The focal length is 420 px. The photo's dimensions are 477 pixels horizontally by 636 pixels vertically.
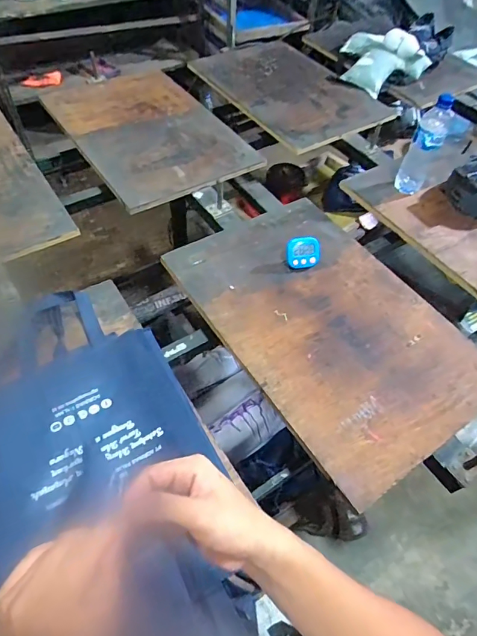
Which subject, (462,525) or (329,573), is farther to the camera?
(462,525)

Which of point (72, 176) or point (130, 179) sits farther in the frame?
point (72, 176)

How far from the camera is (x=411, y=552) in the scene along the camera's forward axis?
4.658 feet

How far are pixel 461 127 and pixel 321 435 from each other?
125.0cm

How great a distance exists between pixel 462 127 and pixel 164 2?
5.793 feet

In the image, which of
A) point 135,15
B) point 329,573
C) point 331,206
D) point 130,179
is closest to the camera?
point 329,573

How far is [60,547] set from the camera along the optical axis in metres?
0.308

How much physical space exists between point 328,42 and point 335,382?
1.546 m

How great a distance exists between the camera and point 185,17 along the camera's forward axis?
231.7 centimetres

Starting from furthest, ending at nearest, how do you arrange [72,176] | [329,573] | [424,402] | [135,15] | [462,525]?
[135,15] → [462,525] → [72,176] → [424,402] → [329,573]

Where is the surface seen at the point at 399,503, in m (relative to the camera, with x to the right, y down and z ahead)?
(0.613, 0.707, 1.598)

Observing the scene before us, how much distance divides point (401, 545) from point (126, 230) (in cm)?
182.9

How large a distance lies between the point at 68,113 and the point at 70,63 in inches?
54.53

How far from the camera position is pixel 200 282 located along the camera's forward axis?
0.837 metres

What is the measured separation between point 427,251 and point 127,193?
0.743 meters

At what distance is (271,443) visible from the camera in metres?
1.403

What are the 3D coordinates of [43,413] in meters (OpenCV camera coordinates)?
(-0.308, 0.151, 0.664)

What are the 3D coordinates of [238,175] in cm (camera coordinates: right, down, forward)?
(-0.1, -38.0, 111.9)

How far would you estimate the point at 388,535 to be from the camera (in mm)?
1436

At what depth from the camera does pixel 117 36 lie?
2.268m

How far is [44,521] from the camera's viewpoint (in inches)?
22.32

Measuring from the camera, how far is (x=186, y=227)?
1934 millimetres

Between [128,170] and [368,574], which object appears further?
[368,574]
